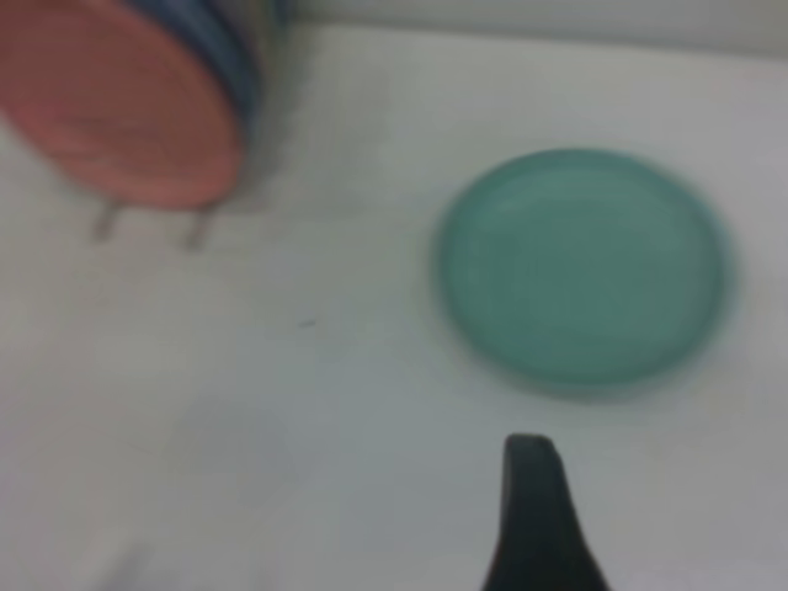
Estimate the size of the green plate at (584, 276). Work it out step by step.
Physical span ~ 19.3 cm
Edges: (438, 268), (728, 268)
Span in the image = 728 - 438 = 290 px
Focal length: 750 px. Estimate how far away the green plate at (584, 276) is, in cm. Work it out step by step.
Distance = focal length * physical span / span in the image = 750 * 19.3 / 290 = 49.9 cm
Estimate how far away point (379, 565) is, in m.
0.451
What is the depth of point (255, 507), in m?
0.483
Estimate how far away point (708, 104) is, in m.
0.595
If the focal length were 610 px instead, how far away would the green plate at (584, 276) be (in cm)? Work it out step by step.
Distance = focal length * physical span / span in the image = 610 * 19.3 / 290 = 40.6 cm
